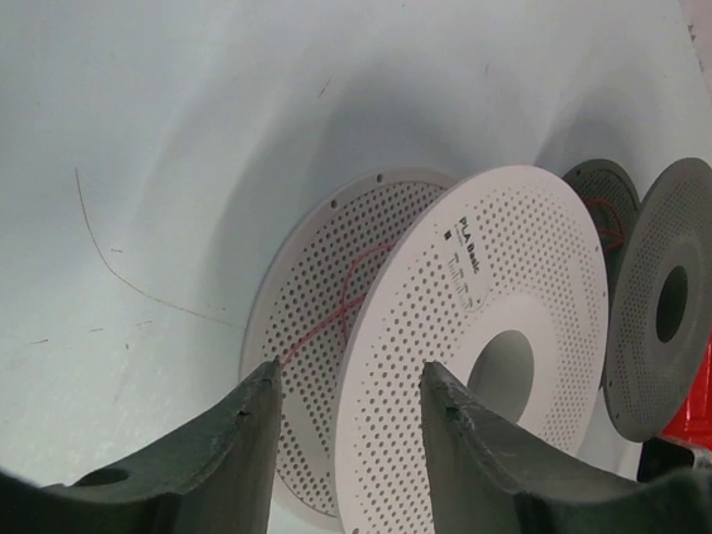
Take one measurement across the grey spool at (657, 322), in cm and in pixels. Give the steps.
Real size ≈ 19.1 cm
Opposite edges: (638, 440), (685, 159)
Size in the image = √((685 - 638)² + (440 - 159)²) = 285 px
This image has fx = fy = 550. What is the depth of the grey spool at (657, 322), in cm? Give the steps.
Depth = focal length × real size / size in the image = 550 × 19.1 / 285 = 36.9 cm
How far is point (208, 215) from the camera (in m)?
0.210
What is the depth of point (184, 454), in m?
0.083
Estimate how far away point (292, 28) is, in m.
0.219
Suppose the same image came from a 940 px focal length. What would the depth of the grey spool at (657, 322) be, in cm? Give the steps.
Depth = focal length × real size / size in the image = 940 × 19.1 / 285 = 63.0 cm
